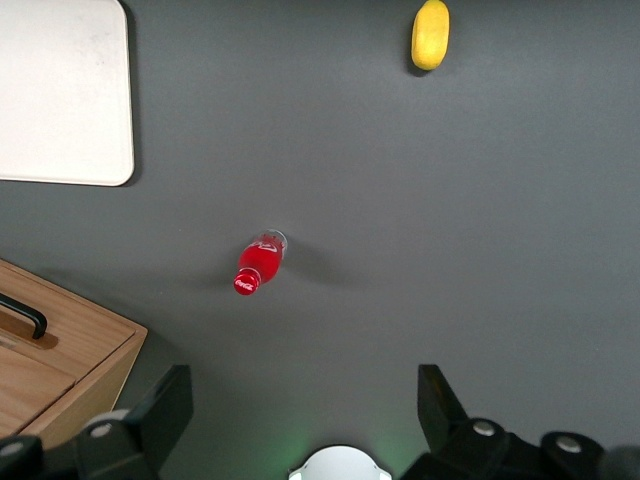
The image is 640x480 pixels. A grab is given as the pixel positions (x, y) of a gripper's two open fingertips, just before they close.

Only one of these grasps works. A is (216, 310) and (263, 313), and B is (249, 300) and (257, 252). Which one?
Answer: B

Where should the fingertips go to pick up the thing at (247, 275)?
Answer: [[232, 266], [269, 286]]

